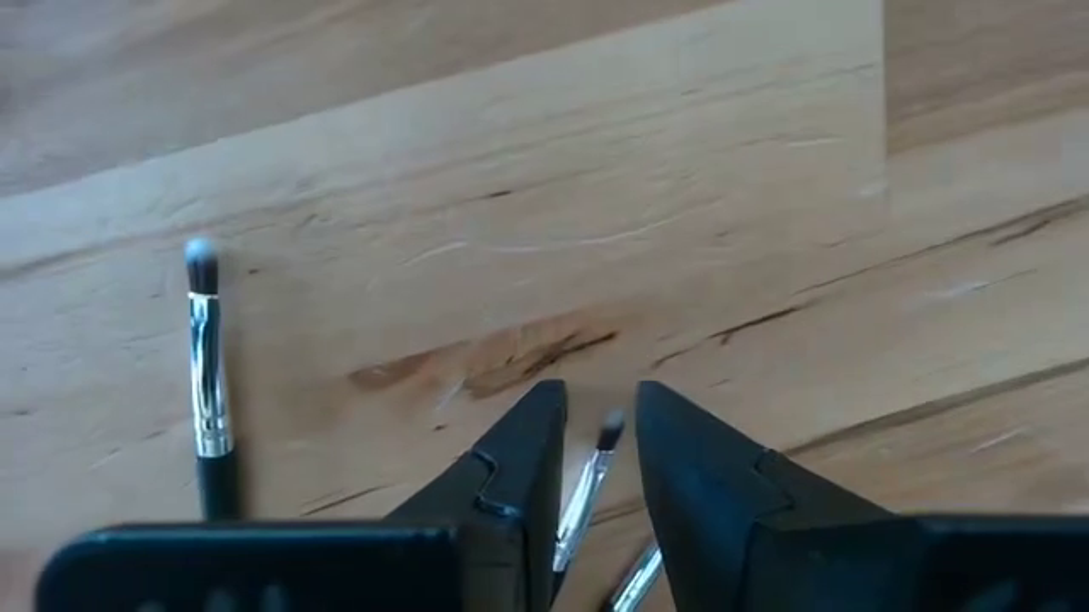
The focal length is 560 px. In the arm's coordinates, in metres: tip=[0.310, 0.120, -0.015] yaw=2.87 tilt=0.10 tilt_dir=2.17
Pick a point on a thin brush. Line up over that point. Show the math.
Thin brush: pixel (582, 485)
Going straight down, the gripper lands at: (608, 402)
Error right in the image ≈ -0.005 m
Error up in the image ≈ -0.016 m
Image right, in the arm's axes = (cos(yaw), sin(yaw)) = (cos(2.87), sin(2.87)) = (-0.963, 0.268)
Image up, in the arm's axes = (-sin(yaw), cos(yaw)) = (-0.268, -0.963)
Move = error right * image right + error up * image up = -0.005 * (-0.963, 0.268) + (-0.016) * (-0.268, -0.963) = (0.009, 0.014) m
Target = tip + move = (0.310, 0.120) + (0.009, 0.014) = (0.319, 0.134) m
Distance to move = sqrt(0.009^2 + 0.014^2) = 0.017 m
Lined up to begin with (within 0.02 m)? 0.017 < 0.02, so yes
